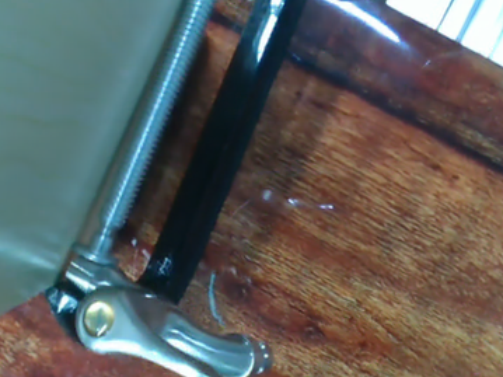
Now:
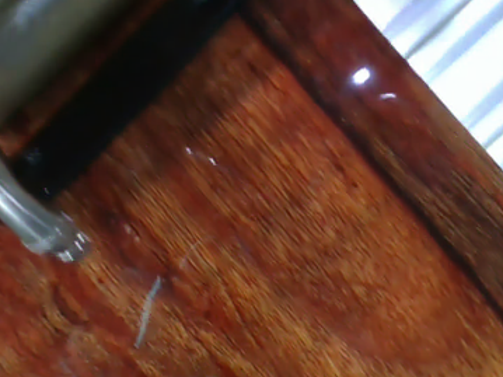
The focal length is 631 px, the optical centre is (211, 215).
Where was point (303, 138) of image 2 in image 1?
[389, 151]
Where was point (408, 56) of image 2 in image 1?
[461, 37]
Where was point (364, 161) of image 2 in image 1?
[456, 152]
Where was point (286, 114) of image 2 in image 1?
[365, 135]
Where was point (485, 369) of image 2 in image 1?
out of view
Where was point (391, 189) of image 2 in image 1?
[491, 169]
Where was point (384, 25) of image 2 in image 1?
[428, 19]
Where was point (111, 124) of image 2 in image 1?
[213, 208]
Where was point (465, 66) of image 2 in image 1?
out of view
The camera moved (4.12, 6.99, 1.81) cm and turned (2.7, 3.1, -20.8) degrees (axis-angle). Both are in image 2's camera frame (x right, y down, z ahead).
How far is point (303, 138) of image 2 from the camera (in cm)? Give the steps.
In image 1: (389, 151)
Lens distortion: small
With the camera's turn undone = (389, 151) rotated by (-2.7, -3.1, 20.8) degrees = (359, 241)
Disparity in y = 241 - 138 = 103 px
Pixels from centre = 241 - 215 = 26 px
Depth = (focal length × move down - pixels from centre × move ahead) / disparity = (631 × 6.99 - 26 × 1.81) / 103 = (4410.69 - 47.06) / 103 = 4363.63 / 103 = 42.4 cm
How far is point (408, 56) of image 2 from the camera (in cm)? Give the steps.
In image 1: (461, 37)
Lens distortion: small
With the camera's turn undone = (461, 37) rotated by (-2.7, -3.1, 20.8) degrees = (461, 162)
Disparity in y = 162 - 56 = 106 px
Pixels from centre = 162 - 215 = -53 px
Depth = (focal length × move down - pixels from centre × move ahead) / disparity = (631 × 6.99 - (-53) × 1.81) / 106 = (4410.69 - (-95.93)) / 106 = 4506.62 / 106 = 42.5 cm
